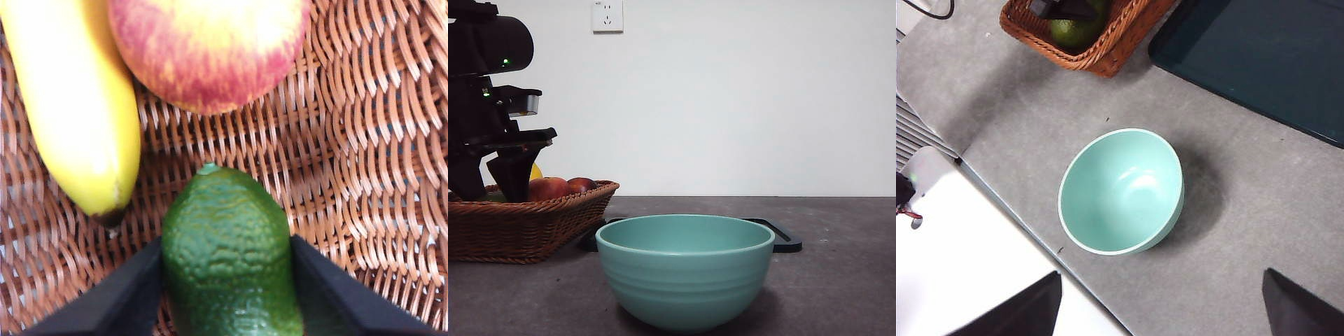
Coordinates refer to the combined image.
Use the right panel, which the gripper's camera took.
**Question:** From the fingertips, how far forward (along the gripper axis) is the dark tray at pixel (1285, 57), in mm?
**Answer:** I'd say 292 mm.

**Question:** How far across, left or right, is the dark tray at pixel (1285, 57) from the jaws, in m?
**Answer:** Should be 0.125 m to the right.

